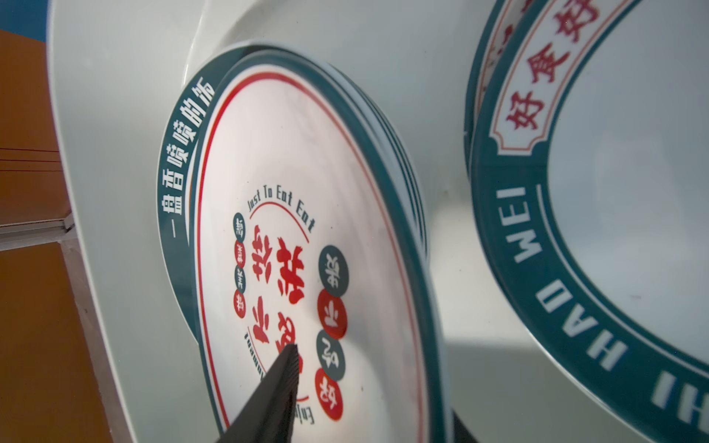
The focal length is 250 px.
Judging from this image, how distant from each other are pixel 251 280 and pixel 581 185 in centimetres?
16.0

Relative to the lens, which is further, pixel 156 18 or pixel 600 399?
pixel 156 18

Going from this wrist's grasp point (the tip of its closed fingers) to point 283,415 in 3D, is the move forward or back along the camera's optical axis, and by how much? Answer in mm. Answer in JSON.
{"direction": "back", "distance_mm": 19}

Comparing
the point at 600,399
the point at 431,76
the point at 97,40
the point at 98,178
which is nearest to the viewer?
the point at 600,399

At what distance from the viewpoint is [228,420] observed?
0.160 m

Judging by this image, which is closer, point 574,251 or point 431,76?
point 574,251

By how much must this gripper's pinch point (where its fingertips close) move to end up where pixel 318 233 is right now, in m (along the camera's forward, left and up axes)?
(0.010, 0.011, 0.043)

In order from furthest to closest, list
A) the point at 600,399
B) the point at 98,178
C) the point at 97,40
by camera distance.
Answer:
the point at 98,178 → the point at 97,40 → the point at 600,399

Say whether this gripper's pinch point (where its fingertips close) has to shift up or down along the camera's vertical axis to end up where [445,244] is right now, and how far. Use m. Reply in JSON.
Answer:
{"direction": "up", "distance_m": 0.036}

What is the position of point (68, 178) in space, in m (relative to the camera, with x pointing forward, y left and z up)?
(0.173, 0.194, 0.024)

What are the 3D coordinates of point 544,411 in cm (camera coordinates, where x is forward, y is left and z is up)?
(12.2, -9.7, -9.0)

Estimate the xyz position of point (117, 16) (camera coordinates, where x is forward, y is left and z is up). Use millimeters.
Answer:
(154, 142, 115)

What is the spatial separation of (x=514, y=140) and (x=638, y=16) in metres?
0.049

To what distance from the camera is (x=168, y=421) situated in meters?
0.185

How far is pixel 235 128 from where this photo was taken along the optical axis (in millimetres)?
137

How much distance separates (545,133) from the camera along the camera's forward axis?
0.097 m

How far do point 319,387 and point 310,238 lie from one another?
65 millimetres

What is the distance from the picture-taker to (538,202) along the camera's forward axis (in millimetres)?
99

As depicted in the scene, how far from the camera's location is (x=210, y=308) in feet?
0.573

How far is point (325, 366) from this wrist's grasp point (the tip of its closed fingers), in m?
0.023

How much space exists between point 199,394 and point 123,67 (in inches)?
9.52

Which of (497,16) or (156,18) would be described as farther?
(156,18)

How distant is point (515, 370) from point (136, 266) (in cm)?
26.2

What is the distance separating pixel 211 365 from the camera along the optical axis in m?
0.171

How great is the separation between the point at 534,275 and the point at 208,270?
188mm

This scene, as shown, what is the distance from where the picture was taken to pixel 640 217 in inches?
3.54

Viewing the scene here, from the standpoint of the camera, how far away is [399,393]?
0.079 metres
